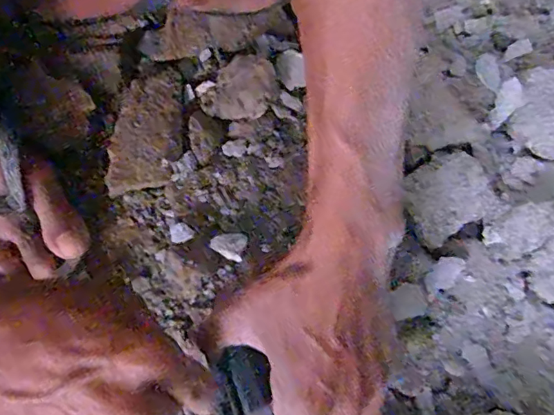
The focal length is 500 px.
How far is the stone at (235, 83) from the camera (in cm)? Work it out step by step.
Endpoints: (200, 95), (279, 95)
True span ≈ 6.8 cm
Span in pixels = 279 − 200 = 79 px
Depth = focal length × true span / span in pixels = 500 × 6.8 / 79 = 43.0 cm
